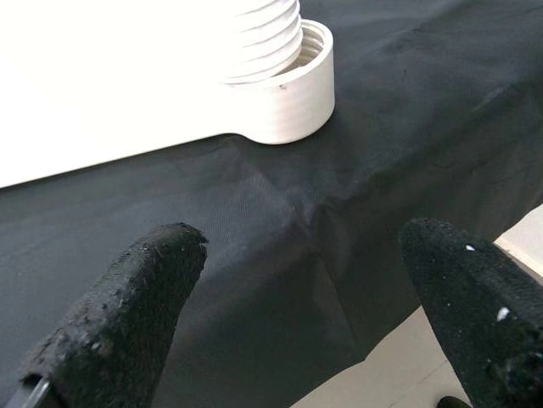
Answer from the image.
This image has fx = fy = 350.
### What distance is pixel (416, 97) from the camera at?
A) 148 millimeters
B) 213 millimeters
B

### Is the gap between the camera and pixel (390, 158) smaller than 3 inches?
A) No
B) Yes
A

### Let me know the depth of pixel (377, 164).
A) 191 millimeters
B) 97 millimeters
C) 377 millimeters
A

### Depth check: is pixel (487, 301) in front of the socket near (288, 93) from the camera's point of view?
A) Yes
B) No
A

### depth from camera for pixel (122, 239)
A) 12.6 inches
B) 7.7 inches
B

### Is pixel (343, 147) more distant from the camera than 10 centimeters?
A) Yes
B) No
A

